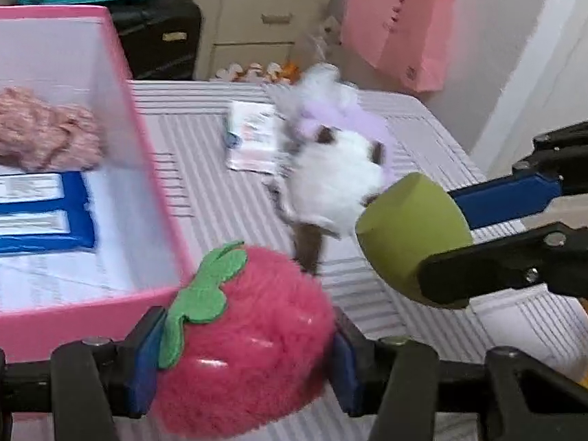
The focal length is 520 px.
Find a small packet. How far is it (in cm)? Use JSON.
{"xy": [253, 127], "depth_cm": 46.2}
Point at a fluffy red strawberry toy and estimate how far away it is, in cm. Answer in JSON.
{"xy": [244, 374], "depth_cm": 13.0}
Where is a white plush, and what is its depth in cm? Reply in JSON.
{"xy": [333, 184], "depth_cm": 37.8}
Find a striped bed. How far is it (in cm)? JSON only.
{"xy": [207, 201], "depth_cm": 40.8}
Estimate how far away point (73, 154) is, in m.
0.382
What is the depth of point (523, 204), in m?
0.189
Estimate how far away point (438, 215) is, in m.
0.174
